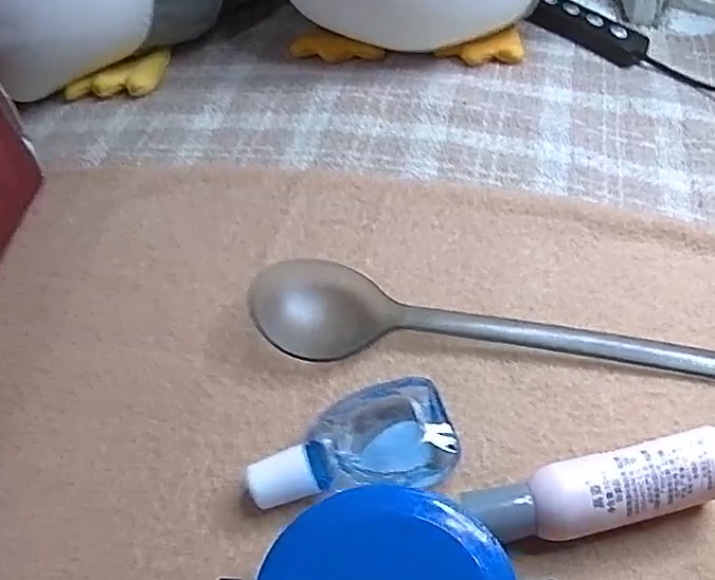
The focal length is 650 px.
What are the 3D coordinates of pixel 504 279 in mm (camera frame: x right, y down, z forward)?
(47, -4, 208)

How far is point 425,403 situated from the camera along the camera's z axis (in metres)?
0.170

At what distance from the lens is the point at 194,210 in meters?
0.243

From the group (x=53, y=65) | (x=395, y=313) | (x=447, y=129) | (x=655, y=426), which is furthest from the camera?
(x=53, y=65)

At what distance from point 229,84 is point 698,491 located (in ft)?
0.839

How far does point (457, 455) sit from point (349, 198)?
10.9 cm

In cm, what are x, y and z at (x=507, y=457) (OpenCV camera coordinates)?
(4.1, 4.5, 17.2)

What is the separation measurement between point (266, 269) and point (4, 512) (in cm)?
11.4

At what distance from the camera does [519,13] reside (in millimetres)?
267

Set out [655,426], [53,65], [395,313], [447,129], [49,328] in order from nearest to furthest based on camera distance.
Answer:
[655,426], [395,313], [49,328], [447,129], [53,65]

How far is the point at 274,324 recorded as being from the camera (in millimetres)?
190

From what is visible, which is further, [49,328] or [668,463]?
[49,328]

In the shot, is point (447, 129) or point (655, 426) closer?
point (655, 426)

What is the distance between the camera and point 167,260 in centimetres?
22.9

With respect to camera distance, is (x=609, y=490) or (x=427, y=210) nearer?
(x=609, y=490)

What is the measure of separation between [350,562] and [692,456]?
0.309 ft

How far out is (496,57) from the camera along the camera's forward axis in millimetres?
286

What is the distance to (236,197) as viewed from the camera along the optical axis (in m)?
0.244

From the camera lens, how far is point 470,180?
0.238 metres

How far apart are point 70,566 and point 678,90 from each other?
304 millimetres

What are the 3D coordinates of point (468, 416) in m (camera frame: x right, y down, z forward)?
(0.031, 0.035, 0.180)

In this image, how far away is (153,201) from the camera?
24.9cm

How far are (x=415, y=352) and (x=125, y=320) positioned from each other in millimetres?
100
